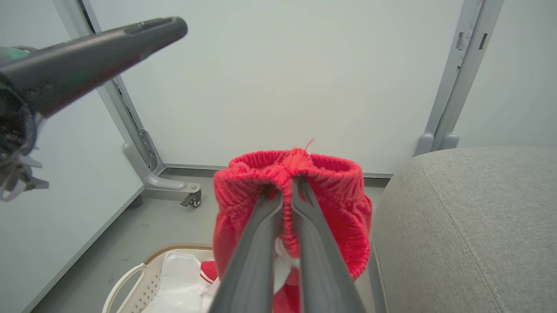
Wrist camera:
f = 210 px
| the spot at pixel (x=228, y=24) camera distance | 54.1 cm |
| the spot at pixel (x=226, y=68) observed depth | 60.7 cm |
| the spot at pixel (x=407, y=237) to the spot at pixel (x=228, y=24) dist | 60.7 cm |
